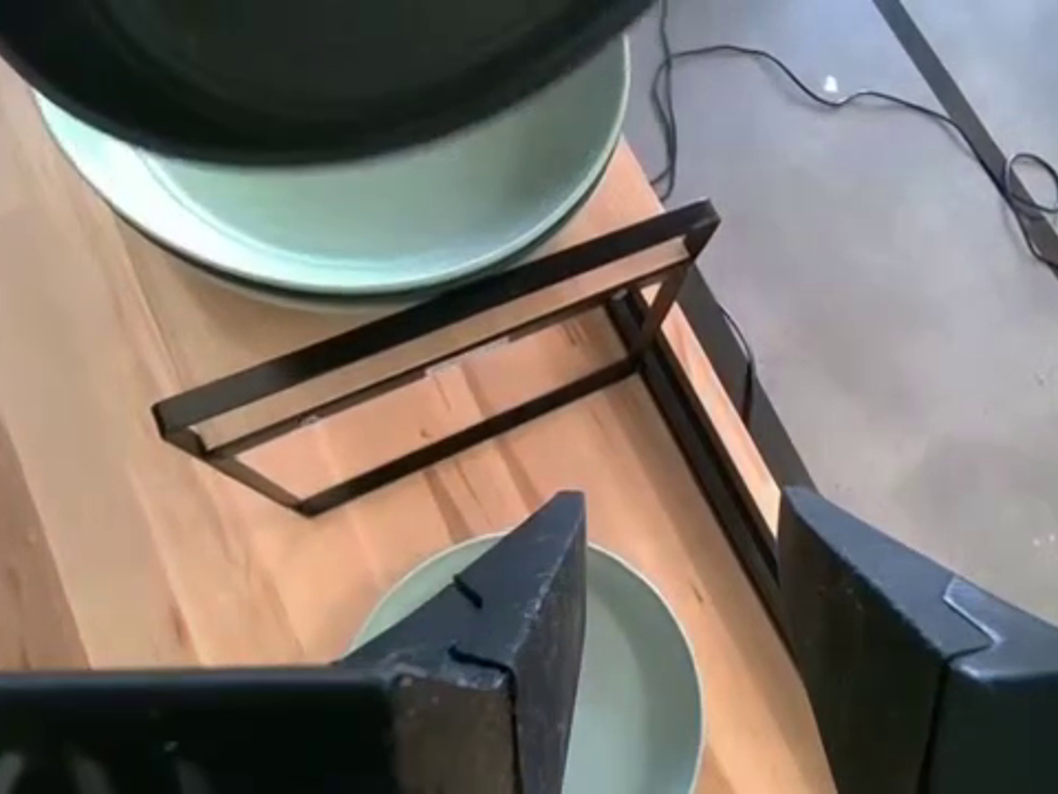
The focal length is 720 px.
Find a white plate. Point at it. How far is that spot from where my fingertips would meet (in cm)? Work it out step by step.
Where the fingertips would meet: pixel (688, 520), depth ≈ 10.9 cm
White plate: pixel (389, 223), depth ≈ 25.6 cm
Ahead = object depth − fingertip depth = 25.6 − 10.9 = 14.7 cm
Right of the fingertips ≈ -9.3 cm
Down from the fingertips ≈ -8.1 cm
Distance = √(ahead² + right² + down²) = √(14.7² + (-9.3)² + (-8.1)²) = 19.2 cm
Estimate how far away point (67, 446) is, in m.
0.369
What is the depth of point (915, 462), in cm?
142.8
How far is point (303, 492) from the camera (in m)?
0.386
